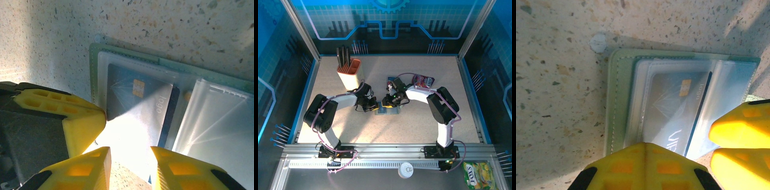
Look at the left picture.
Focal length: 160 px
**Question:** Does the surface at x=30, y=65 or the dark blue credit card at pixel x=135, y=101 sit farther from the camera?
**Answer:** The surface at x=30, y=65 lies farther out.

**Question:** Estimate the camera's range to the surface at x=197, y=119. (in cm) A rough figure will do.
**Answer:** About 8 cm from the camera.

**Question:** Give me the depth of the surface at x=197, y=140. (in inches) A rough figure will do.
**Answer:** The depth is 3 in.

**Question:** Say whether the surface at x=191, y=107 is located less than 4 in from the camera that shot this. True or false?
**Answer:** true

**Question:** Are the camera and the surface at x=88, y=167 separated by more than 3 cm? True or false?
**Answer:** true

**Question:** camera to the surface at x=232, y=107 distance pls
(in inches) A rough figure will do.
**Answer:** 3 in, roughly.

